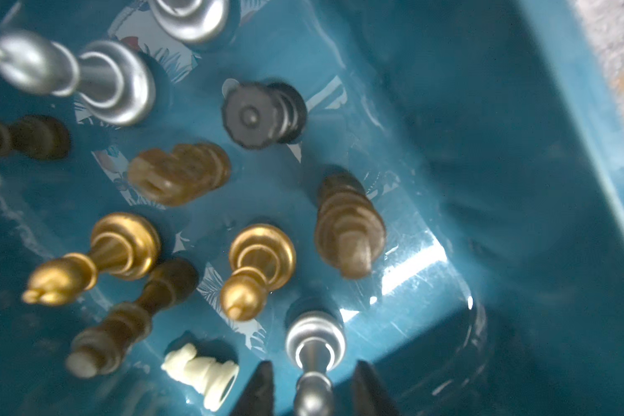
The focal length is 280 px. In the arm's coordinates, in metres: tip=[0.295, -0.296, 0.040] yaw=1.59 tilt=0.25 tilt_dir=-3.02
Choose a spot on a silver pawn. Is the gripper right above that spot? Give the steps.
Silver pawn: at (106, 74)
Going straight down, the gripper lands at: (316, 377)
Gap right in the image ≈ -0.062 m
Gap up in the image ≈ 0.091 m
Image right, in the arm's axes = (cos(yaw), sin(yaw)) = (cos(1.59), sin(1.59)) = (-0.019, 1.000)
Image up, in the arm's axes = (-sin(yaw), cos(yaw)) = (-1.000, -0.019)
Move = gap right × image right + gap up × image up = -0.062 × (-0.019, 1.000) + 0.091 × (-1.000, -0.019) = (-0.090, -0.064) m
New position = tip + move = (0.295, -0.296) + (-0.090, -0.064) = (0.205, -0.360) m
Distance to move = √((-0.090)² + (-0.064)²) = 0.110 m
Lined up (within 0.02 m)? 0.110 ≥ 0.02, so no
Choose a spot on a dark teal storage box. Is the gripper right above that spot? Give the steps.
Dark teal storage box: at (520, 319)
Going straight down, the gripper lands at: (316, 377)
Gap right in the image ≈ 0.069 m
Gap up in the image ≈ 0.018 m
Image right, in the arm's axes = (cos(yaw), sin(yaw)) = (cos(1.59), sin(1.59)) = (-0.019, 1.000)
Image up, in the arm's axes = (-sin(yaw), cos(yaw)) = (-1.000, -0.019)
Move = gap right × image right + gap up × image up = 0.069 × (-0.019, 1.000) + 0.018 × (-1.000, -0.019) = (-0.019, 0.069) m
New position = tip + move = (0.295, -0.296) + (-0.019, 0.069) = (0.276, -0.227) m
Distance to move = √((-0.019)² + 0.069²) = 0.072 m
Lined up (within 0.02 m)? 0.072 ≥ 0.02, so no
